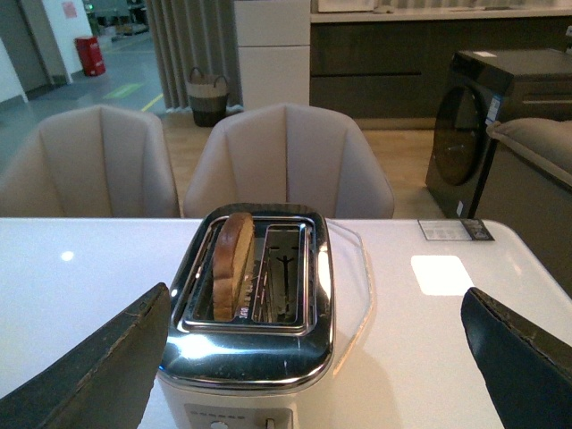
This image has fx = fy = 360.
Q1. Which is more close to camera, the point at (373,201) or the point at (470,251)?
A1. the point at (470,251)

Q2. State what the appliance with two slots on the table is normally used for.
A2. It is normally used for browning slices of bread.

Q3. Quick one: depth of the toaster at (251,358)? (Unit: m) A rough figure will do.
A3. 0.26 m

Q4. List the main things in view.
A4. A toaster holding a slice of bread, a white table, light-coloured chairs, cabinets, a basket, a dark appliance with a round door, a red object on the floor and two dark gripper fingers are in view.

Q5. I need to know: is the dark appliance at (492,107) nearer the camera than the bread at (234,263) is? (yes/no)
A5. no

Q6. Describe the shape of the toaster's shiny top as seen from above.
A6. Rectangular with rounded corners

